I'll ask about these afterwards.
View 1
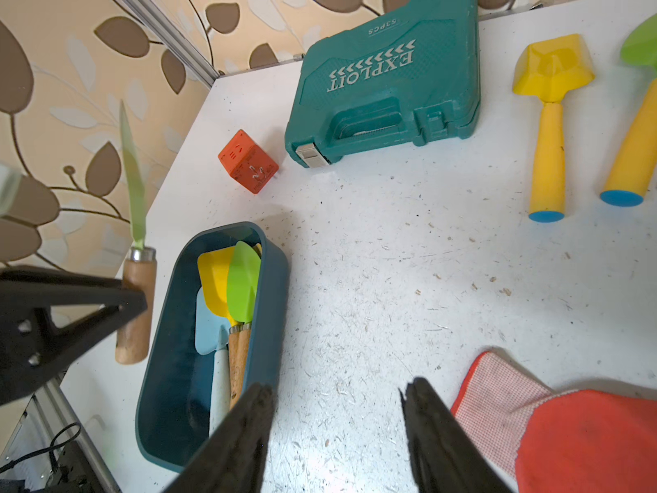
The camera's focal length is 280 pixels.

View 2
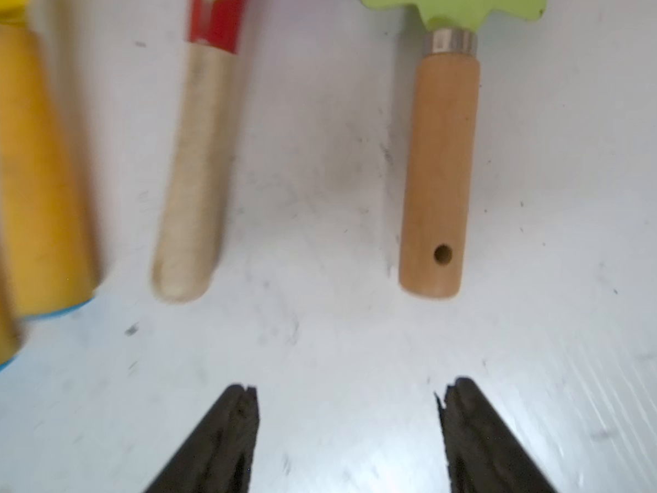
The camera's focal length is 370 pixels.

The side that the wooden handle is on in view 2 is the right.
